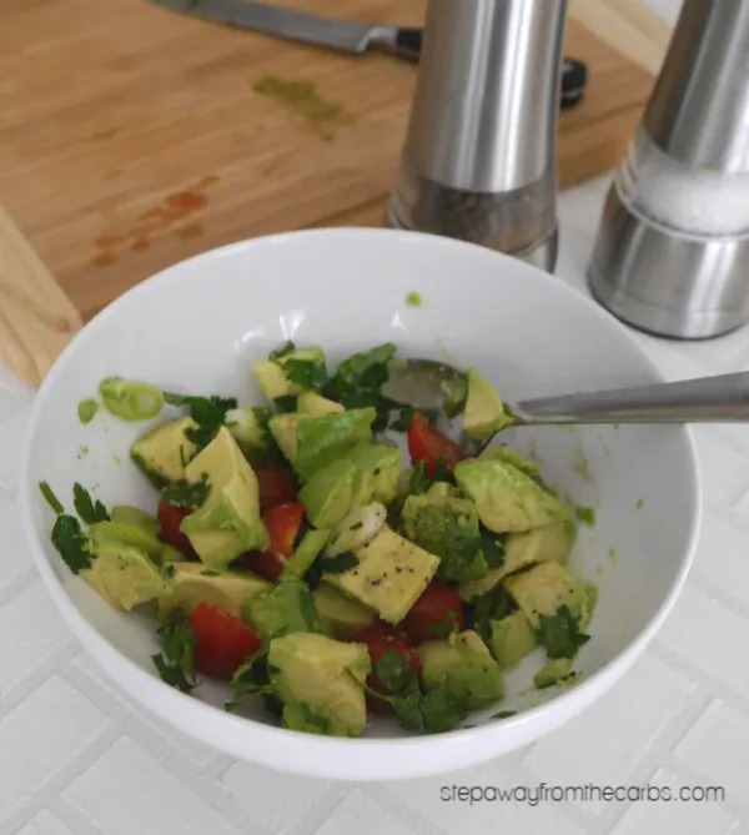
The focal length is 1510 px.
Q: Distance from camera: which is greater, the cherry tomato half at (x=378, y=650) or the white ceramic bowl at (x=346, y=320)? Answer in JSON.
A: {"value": "white ceramic bowl"}
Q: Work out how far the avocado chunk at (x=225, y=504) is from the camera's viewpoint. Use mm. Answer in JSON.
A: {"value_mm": 382}
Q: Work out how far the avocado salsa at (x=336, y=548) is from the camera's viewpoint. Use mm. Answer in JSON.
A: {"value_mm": 394}
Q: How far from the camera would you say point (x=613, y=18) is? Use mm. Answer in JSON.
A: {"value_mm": 637}
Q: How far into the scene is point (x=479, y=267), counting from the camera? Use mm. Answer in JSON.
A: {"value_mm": 435}
